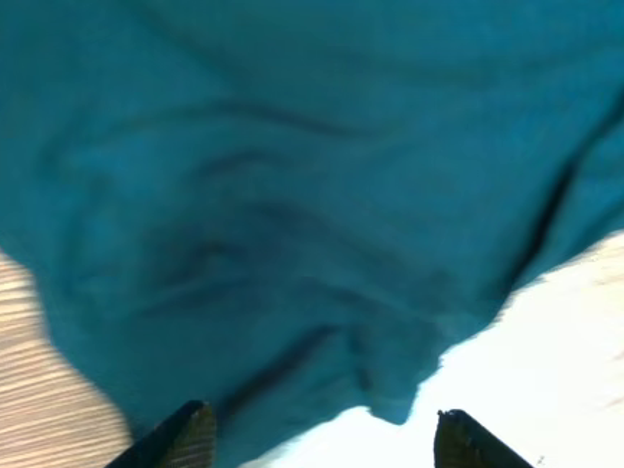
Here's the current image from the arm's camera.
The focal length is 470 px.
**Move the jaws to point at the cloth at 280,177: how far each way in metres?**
0.021 meters left; 0.013 meters up

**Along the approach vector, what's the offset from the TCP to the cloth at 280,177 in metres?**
0.132 meters

